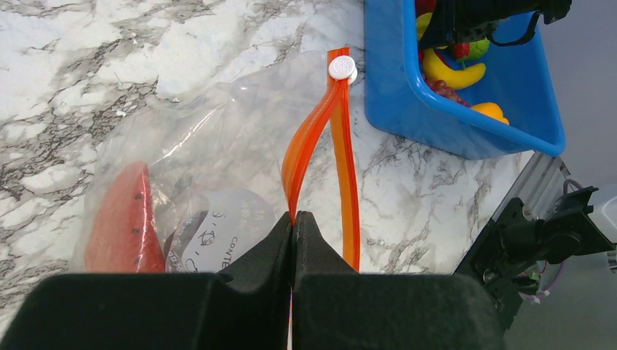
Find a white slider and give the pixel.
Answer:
(340, 68)

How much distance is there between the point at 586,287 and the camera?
605 mm

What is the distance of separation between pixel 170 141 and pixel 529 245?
513mm

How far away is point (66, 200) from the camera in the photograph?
0.886 feet

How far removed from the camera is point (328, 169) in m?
0.406

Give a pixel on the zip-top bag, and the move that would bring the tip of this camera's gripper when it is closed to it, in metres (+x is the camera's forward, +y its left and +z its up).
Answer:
(218,131), offset (0.203, 0.096, 0.071)

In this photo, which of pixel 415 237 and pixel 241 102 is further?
pixel 415 237

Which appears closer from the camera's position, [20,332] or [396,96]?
[20,332]

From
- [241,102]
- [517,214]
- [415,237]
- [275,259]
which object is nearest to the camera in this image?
[275,259]

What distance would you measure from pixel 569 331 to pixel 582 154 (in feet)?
1.169

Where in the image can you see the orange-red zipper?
(343, 160)

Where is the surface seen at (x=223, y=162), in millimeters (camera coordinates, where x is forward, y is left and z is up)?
(344, 97, 18)

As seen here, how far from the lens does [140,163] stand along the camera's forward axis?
302 mm

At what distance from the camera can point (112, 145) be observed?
0.298m

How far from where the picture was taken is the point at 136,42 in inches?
13.24

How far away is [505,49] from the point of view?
56.1cm

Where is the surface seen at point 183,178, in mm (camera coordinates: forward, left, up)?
(321, 130, 1)

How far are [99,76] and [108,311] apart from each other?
35.5 cm

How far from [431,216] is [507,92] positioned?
271 millimetres

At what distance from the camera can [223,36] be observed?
15.30 inches
